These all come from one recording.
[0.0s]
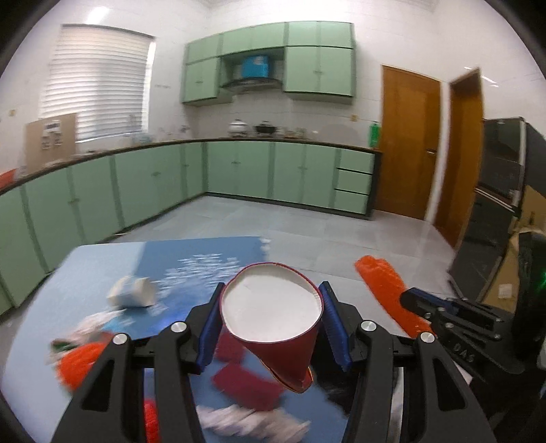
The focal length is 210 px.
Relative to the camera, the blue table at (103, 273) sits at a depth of 36 cm.
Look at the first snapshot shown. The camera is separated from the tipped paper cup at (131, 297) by 28 cm.
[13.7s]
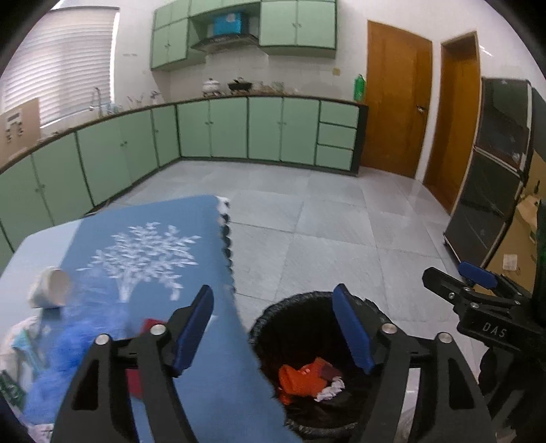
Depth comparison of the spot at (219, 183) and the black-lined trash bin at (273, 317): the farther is the spot at (219, 183).
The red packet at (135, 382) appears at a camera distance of 11 cm.
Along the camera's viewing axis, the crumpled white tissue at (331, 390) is 43 cm out.
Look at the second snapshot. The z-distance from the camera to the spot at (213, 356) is 16 cm.
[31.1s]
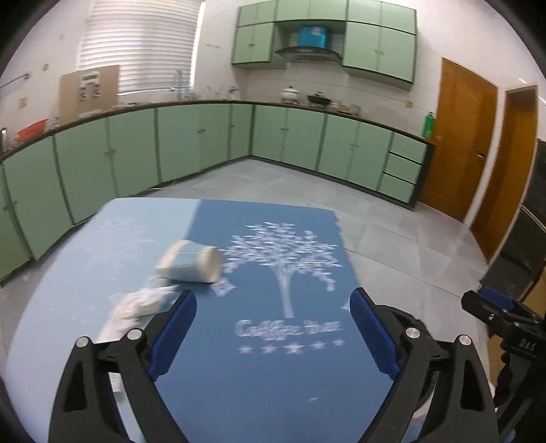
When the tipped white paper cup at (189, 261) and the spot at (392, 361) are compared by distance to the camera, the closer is the spot at (392, 361).
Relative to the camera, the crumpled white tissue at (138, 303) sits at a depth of 20 cm.
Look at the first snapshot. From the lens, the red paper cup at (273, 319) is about 9 cm away.
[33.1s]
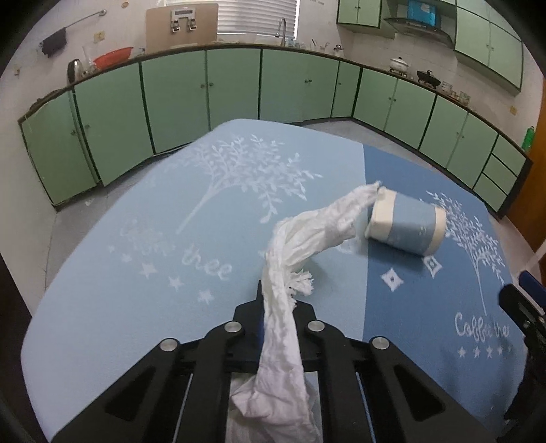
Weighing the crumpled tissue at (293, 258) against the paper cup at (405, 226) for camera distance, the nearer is the crumpled tissue.
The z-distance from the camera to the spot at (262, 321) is 8 cm.
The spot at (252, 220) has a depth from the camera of 20 cm.
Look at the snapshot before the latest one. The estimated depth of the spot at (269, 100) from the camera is 259 cm.
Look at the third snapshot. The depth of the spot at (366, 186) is 203 cm.
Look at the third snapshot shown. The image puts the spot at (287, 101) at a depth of 222 cm.
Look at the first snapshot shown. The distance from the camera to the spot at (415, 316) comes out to 15 cm.
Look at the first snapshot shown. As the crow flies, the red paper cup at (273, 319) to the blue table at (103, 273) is 48 cm.
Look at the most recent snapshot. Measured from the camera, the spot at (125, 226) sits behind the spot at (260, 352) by 11 cm.
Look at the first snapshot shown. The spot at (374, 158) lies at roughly 186 cm from the camera.
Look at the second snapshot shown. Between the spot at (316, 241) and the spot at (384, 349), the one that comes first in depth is the spot at (384, 349).
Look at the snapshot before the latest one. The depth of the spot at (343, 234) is 136 cm.
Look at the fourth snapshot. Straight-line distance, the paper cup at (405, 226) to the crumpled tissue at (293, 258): 12 cm.
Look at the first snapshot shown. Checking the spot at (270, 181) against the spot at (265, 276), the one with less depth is the spot at (265, 276).
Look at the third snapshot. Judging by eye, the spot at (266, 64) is 207 cm from the camera.
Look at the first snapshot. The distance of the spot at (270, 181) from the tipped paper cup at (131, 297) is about 219 cm.
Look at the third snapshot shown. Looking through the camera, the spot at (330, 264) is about 34 cm away.
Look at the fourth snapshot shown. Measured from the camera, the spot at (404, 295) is 15 cm away.
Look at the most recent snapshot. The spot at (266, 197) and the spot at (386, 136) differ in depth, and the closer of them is the spot at (266, 197).
